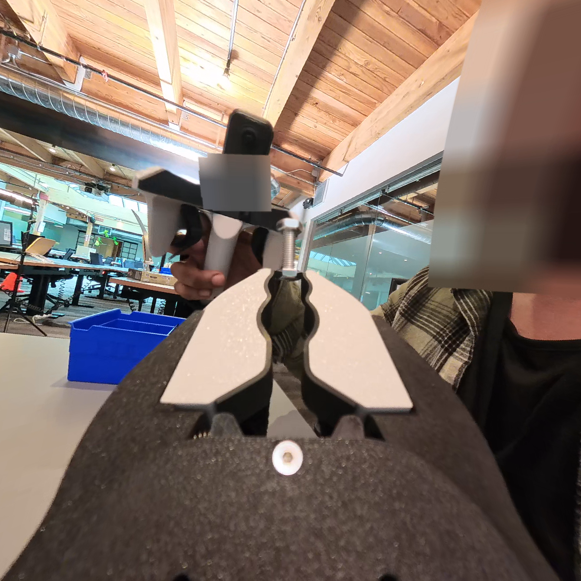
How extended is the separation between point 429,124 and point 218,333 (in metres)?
3.005

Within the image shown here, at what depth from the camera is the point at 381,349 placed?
80 millimetres

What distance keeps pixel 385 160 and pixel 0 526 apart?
337.3cm

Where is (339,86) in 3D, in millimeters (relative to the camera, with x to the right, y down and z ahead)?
(554, -2301, 2744)

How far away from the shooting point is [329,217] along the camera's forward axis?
418.1 cm

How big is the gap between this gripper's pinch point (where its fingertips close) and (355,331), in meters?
0.066

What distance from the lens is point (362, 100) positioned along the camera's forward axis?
113.31 inches

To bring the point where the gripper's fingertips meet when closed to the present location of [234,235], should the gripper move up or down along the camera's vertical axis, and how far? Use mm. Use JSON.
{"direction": "up", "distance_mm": 41}

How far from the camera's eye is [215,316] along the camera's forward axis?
0.091 m

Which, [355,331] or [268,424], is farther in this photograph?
[268,424]

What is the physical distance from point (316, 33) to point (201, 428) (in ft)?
9.425

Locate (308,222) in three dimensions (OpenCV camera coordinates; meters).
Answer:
(0.338, -1.249, 4.500)

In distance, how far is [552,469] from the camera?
18.7 centimetres

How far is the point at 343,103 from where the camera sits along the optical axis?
2.973 metres

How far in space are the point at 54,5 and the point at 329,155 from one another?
3502 mm

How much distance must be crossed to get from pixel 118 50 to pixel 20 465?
4.418 m

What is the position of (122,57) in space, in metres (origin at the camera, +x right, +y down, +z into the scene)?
(-2.071, -2.867, 2.998)

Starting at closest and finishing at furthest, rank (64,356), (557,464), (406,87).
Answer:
(557,464) < (64,356) < (406,87)

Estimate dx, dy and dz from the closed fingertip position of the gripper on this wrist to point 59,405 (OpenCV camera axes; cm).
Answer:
(-32.9, 17.4, 20.5)

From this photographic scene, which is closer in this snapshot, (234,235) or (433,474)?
(433,474)

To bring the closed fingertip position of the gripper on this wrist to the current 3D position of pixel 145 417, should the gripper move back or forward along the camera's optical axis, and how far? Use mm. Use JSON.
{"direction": "back", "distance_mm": 84}

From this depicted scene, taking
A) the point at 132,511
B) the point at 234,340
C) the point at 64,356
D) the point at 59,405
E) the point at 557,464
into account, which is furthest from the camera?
the point at 64,356

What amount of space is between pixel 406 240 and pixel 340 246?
1199 mm

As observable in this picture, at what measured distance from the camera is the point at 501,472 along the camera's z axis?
0.702 ft

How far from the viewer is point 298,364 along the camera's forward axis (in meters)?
0.392

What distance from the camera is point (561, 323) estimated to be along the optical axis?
0.219m

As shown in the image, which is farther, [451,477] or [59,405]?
[59,405]
